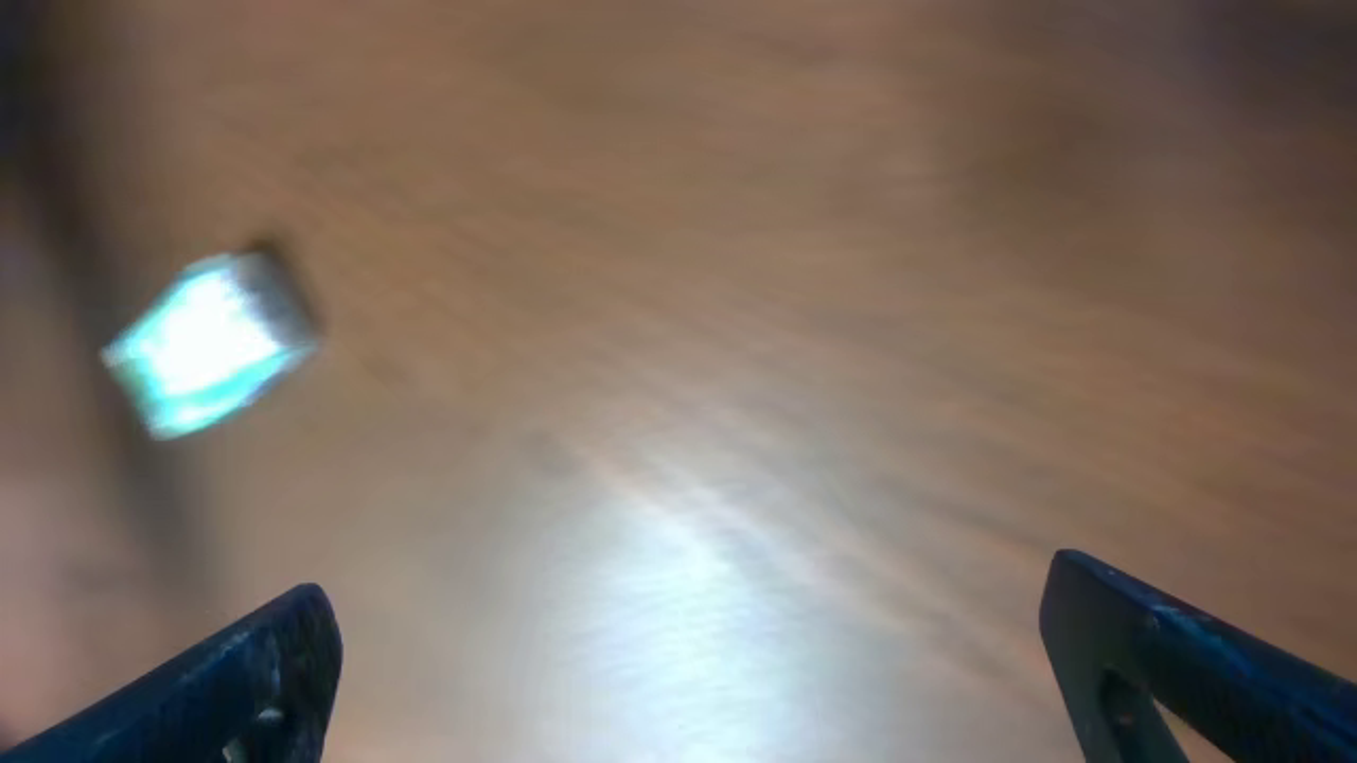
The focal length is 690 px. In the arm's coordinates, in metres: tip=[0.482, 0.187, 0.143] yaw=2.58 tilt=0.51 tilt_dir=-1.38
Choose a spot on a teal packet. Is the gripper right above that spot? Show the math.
Teal packet: at (219, 340)
Spot straight below the gripper: (832, 455)
Error right in the image ≈ -0.263 m
Error up in the image ≈ 0.038 m
Image right, in the arm's axes = (cos(yaw), sin(yaw)) = (cos(2.58), sin(2.58)) = (-0.846, 0.533)
Image up, in the arm's axes = (-sin(yaw), cos(yaw)) = (-0.533, -0.846)
Move = error right × image right + error up × image up = -0.263 × (-0.846, 0.533) + 0.038 × (-0.533, -0.846) = (0.202, -0.172) m
Target = tip + move = (0.482, 0.187) + (0.202, -0.172) = (0.684, 0.015) m
Length of the move = √(0.202² + (-0.172)²) = 0.265 m
Lined up (within 0.02 m)? 0.265 ≥ 0.02, so no
